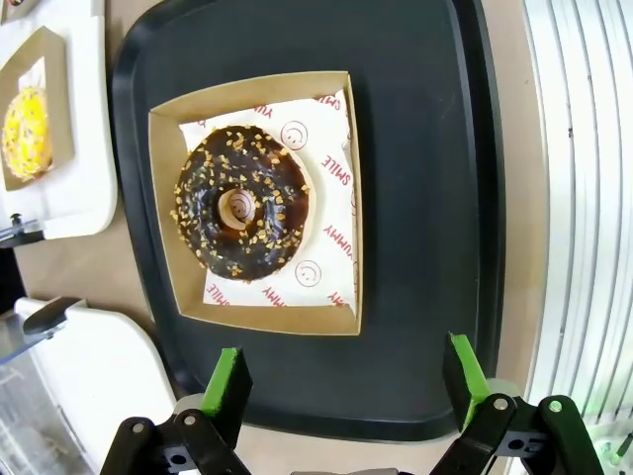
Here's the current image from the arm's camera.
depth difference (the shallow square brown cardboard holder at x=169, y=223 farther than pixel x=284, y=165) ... 3.5 centimetres
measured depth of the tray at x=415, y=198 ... 21.0 centimetres
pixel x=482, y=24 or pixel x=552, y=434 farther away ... pixel x=482, y=24
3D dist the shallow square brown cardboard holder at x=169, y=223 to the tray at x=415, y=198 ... 16.2 centimetres
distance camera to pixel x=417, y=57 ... 18.7 centimetres
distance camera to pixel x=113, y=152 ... 24.8 centimetres
